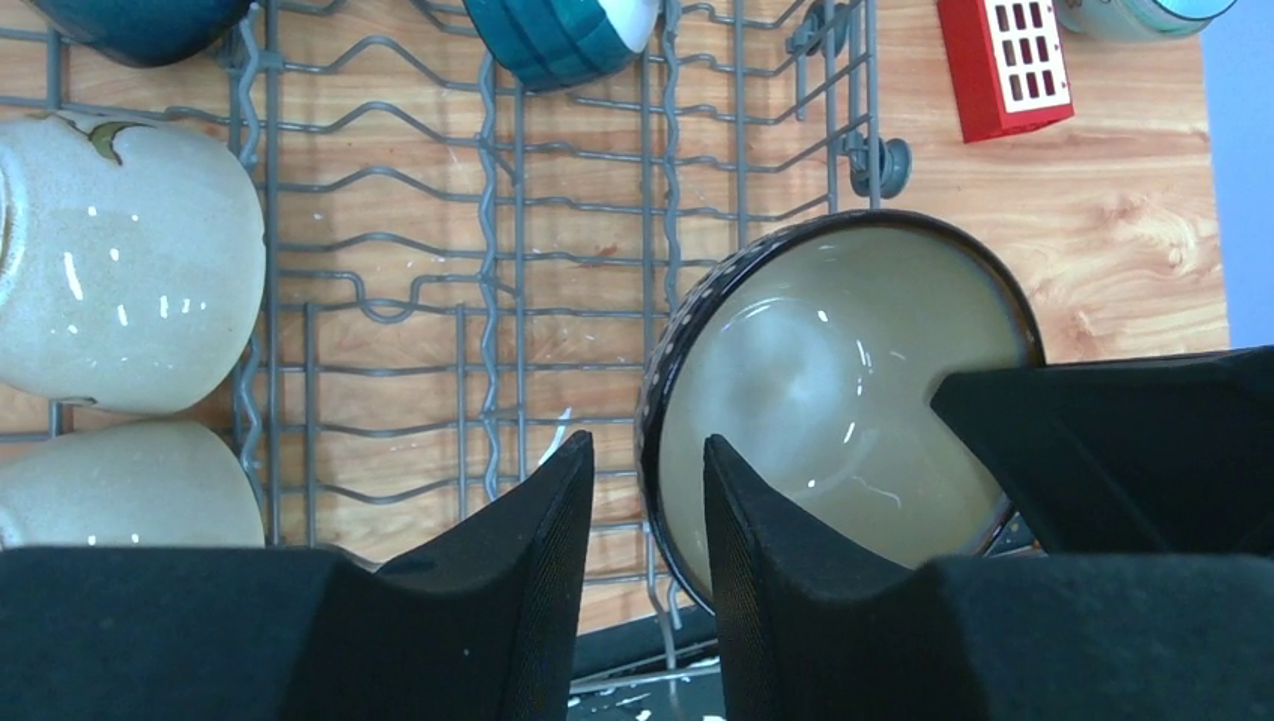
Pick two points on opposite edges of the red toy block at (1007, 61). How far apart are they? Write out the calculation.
True size ≈ 6.9 cm
Edges: (951, 72), (1060, 51)
Size in the image = sqrt((1060 - 951)^2 + (72 - 51)^2) = 111 px
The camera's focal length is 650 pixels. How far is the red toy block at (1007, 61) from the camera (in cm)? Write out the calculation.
Distance = focal length * true size / size in the image = 650 * 6.9 / 111 = 40.4 cm
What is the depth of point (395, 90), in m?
0.33
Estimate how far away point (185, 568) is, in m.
0.03
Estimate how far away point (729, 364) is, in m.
0.19
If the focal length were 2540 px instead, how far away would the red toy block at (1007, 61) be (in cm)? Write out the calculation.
Distance = focal length * true size / size in the image = 2540 * 6.9 / 111 = 157.9 cm
